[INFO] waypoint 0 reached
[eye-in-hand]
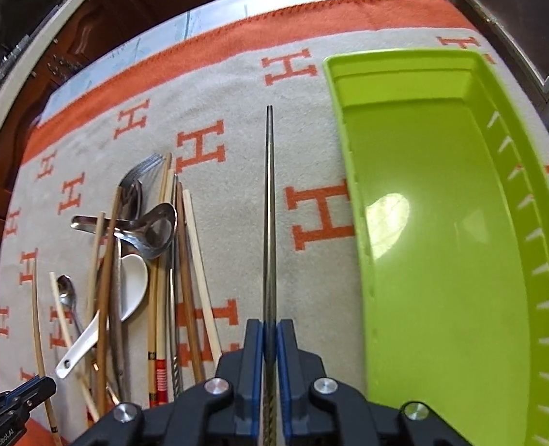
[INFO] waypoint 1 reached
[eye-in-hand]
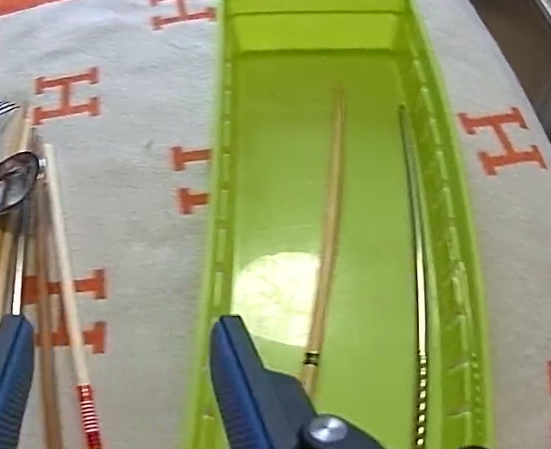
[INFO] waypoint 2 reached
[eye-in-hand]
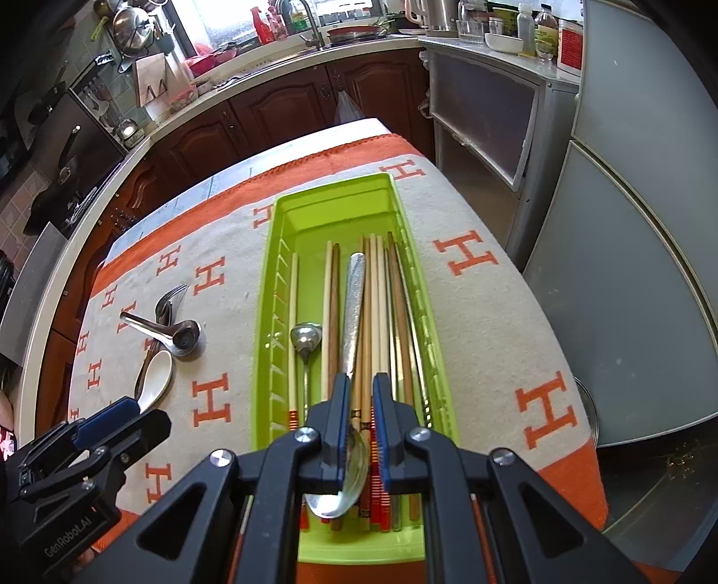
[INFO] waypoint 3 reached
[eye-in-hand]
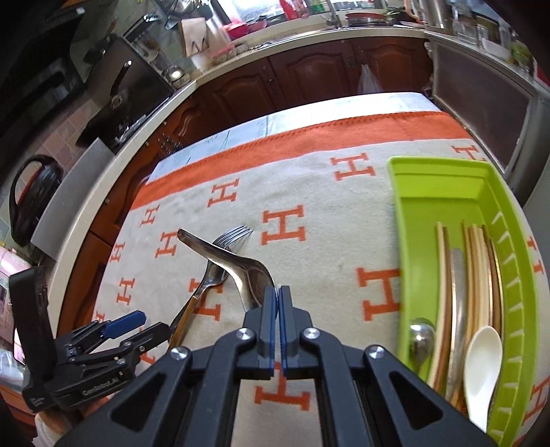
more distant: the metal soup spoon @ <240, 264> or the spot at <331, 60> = spot at <331, 60>
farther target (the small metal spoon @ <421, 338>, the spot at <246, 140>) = spot at <246, 140>
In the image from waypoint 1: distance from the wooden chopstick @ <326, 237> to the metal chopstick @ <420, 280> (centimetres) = 5.3
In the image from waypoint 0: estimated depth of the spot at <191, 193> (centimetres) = 22.4
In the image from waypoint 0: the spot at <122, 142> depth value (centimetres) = 27.7
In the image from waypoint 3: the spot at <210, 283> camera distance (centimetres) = 20.6
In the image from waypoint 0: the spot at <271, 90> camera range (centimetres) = 23.8
